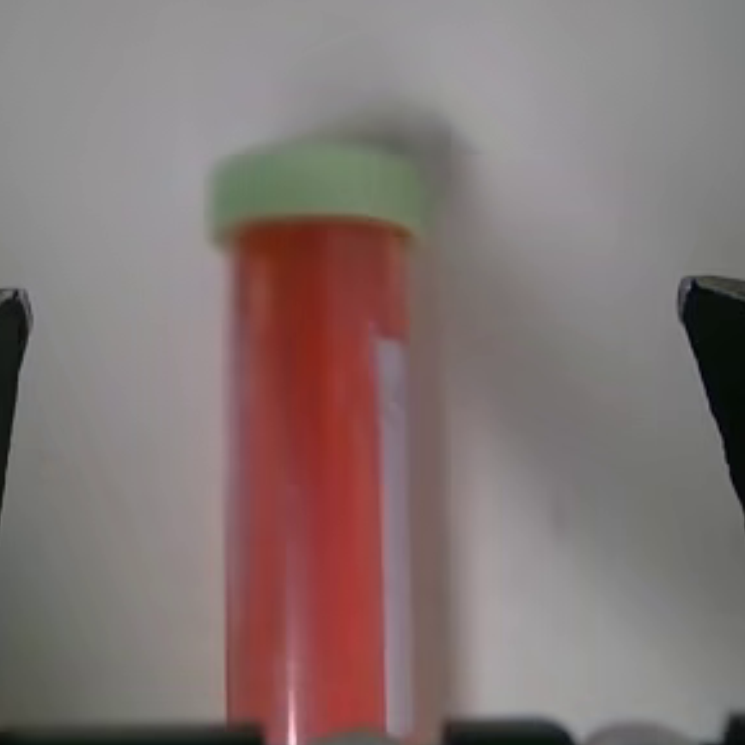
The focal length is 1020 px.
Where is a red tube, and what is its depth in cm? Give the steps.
Position in the image: (326, 434)
Opposite edges: (230, 447), (406, 447)
Size in pixels = 406 - 230 = 176 px
Actual size ~ 2.7 cm
Distance = focal length * actual size / size in pixels = 1020 * 2.7 / 176 = 15.6 cm
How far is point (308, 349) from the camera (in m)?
0.15
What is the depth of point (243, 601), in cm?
14.8
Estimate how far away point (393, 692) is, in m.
0.15
